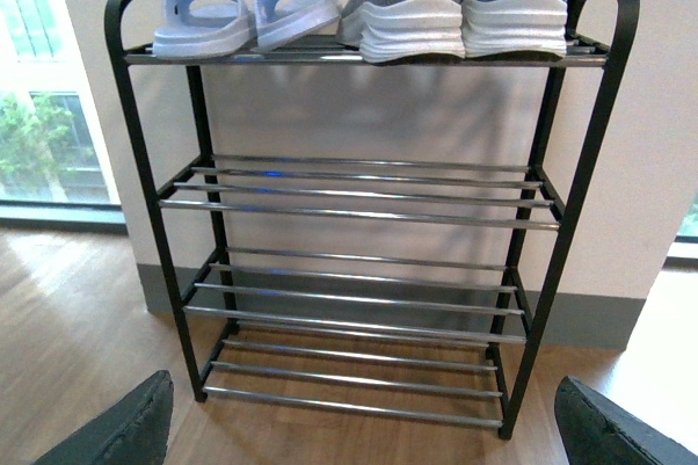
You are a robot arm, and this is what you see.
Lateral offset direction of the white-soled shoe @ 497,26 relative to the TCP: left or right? right
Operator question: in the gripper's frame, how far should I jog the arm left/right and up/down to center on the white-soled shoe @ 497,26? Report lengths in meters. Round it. 0.14 meters right and 0.06 meters up
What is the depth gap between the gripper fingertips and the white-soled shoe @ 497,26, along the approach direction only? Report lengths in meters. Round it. 0.38 meters
